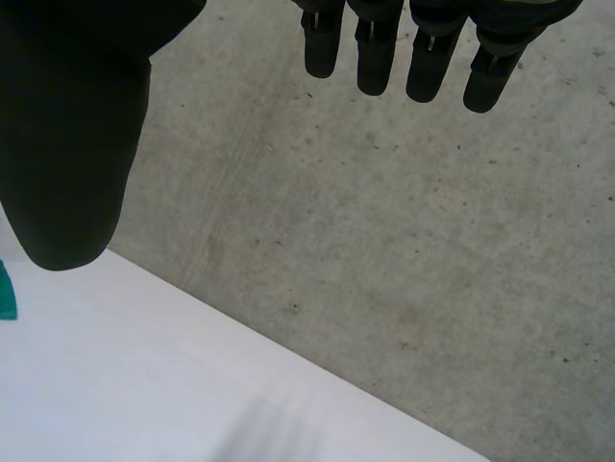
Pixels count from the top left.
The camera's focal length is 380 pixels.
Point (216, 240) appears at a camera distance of 71 cm.
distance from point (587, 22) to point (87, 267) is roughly 89 cm
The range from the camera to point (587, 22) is 57 cm.
